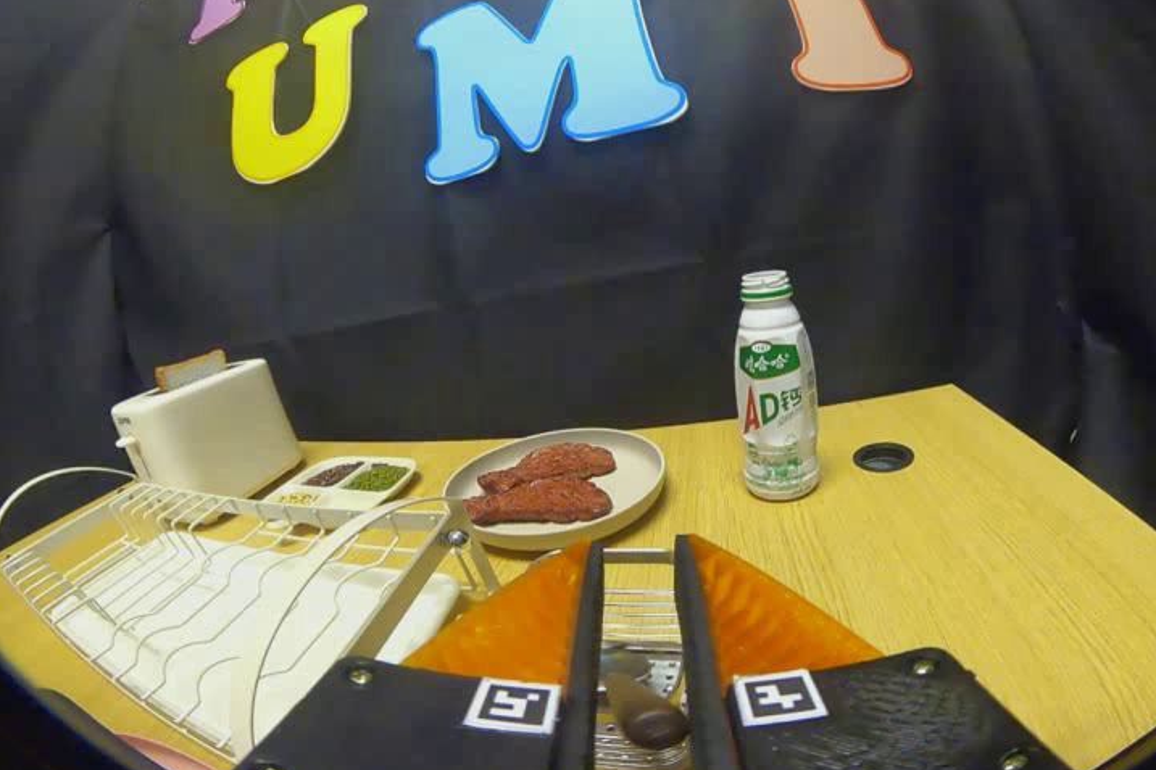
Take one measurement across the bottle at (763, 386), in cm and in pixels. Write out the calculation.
Real size ~ 6.0 cm
Endpoints: (734, 389), (815, 382)
Size in pixels = sqrt((815 - 734)**2 + (389 - 382)**2) = 81 px
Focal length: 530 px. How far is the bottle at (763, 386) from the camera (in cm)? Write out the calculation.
Distance from the camera = focal length * real size / size in pixels = 530 * 6.0 / 81 = 39.3 cm
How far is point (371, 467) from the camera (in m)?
0.527
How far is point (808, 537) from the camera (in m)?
0.322
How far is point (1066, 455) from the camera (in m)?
0.577
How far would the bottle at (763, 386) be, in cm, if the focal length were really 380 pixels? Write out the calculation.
Distance from the camera = focal length * real size / size in pixels = 380 * 6.0 / 81 = 28.1 cm
